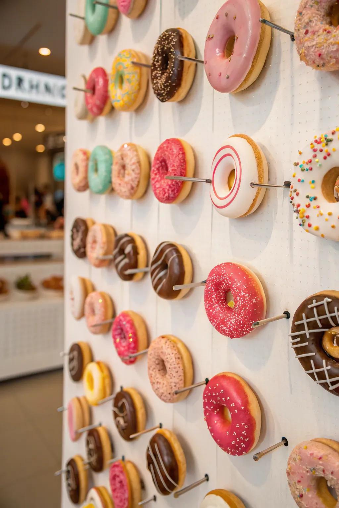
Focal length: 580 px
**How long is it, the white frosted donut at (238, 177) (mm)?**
92

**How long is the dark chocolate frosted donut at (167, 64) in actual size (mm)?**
93

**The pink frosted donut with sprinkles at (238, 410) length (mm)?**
96

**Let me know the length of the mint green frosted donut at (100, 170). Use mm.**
75

